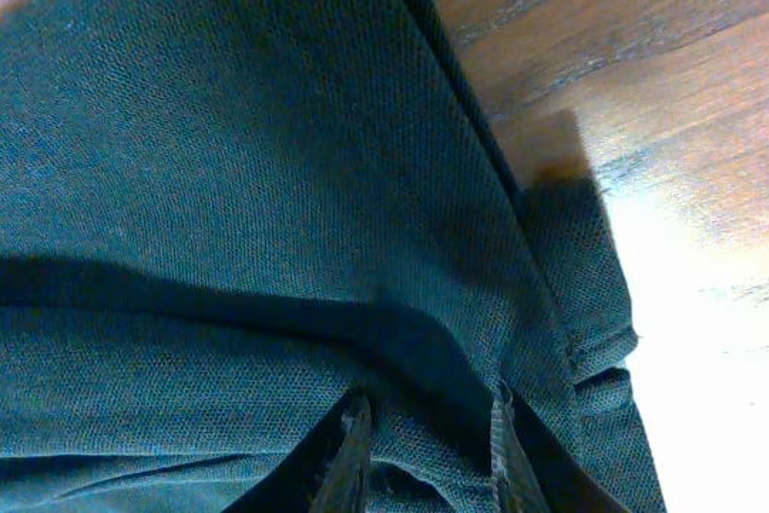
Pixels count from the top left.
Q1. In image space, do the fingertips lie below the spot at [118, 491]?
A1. no

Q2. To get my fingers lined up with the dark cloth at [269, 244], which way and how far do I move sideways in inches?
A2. left: 1.4 inches

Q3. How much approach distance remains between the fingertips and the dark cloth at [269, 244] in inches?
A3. 0.8 inches

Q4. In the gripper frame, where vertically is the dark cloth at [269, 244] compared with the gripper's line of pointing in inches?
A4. up: 1.2 inches

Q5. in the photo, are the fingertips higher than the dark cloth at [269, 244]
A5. no

